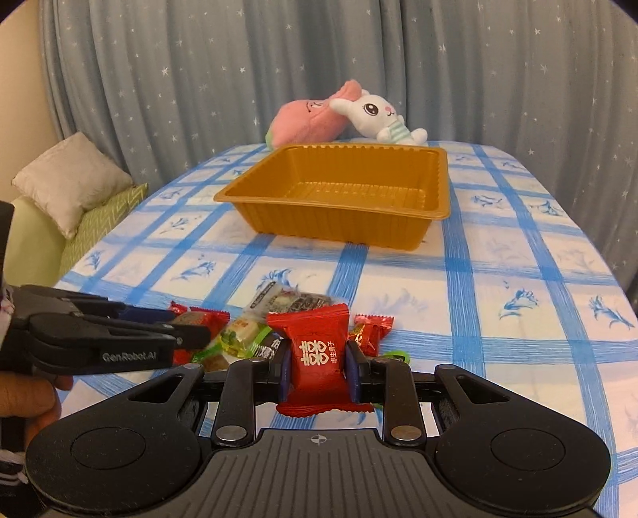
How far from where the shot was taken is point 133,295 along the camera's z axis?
12.18 inches

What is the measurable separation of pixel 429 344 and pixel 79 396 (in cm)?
32.1

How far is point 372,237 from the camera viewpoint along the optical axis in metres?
0.319

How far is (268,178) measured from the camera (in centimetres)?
42.4

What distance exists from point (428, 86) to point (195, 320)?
763mm

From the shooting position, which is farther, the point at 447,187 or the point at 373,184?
the point at 373,184

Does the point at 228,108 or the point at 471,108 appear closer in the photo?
the point at 471,108

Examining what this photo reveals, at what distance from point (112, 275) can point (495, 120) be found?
940 millimetres

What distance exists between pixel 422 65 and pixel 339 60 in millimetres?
254

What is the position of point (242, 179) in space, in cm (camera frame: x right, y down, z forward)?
(-10.2, -12.8, 37.6)

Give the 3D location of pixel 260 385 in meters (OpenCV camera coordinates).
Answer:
(-0.018, 0.034, 0.087)

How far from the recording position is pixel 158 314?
0.710 ft

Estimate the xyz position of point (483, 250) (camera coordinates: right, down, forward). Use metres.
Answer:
(0.187, -0.028, 0.302)

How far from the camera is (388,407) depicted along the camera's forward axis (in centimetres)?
6.8

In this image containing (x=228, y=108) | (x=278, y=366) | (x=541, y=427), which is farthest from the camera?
(x=228, y=108)

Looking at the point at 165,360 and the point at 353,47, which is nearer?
the point at 165,360

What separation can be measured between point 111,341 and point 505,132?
3.052 ft

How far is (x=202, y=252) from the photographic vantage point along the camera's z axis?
366 millimetres

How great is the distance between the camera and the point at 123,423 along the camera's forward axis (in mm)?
52

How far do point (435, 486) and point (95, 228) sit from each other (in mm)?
1088

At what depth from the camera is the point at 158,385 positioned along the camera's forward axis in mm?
75

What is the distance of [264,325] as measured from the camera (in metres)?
0.245

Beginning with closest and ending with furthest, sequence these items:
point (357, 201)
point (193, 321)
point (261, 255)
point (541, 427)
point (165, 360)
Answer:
point (541, 427) < point (165, 360) < point (193, 321) < point (261, 255) < point (357, 201)
